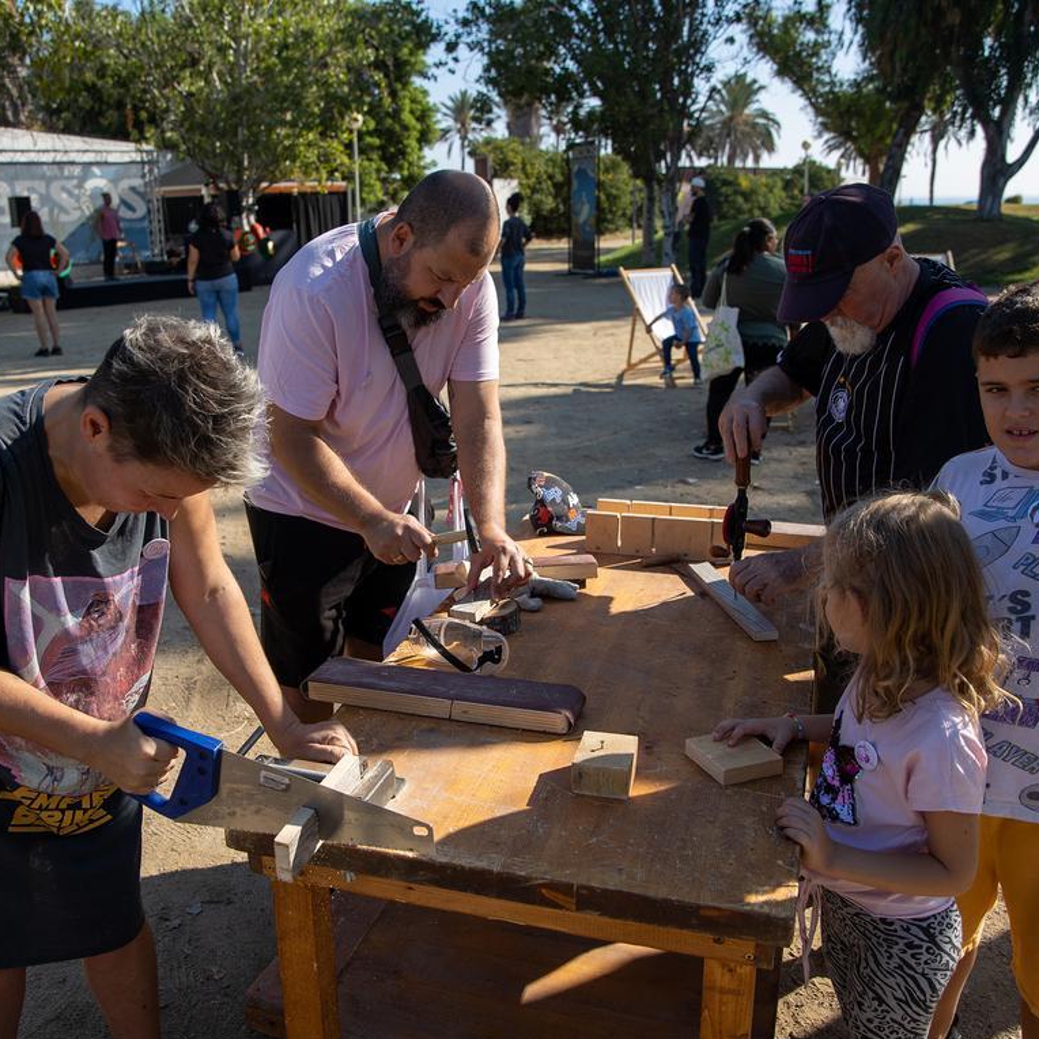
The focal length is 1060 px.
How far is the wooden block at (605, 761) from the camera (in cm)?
177.8
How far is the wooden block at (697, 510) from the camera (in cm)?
335.7
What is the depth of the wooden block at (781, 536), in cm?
316.2
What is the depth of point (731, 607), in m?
2.63
